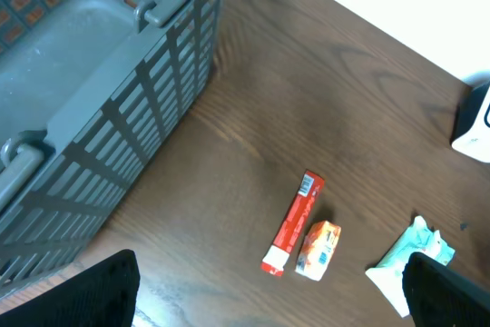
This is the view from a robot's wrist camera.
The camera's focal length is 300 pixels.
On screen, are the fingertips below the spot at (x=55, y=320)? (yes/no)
No.
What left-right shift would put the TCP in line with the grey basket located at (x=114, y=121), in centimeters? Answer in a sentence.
Measured left/right from the fingertips, the grey basket located at (x=114, y=121) sits 12 cm to the left.
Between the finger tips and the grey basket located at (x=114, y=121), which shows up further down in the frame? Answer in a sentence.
The finger tips are further down in the frame.
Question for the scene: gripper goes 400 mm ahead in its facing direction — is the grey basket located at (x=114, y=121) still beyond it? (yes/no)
no
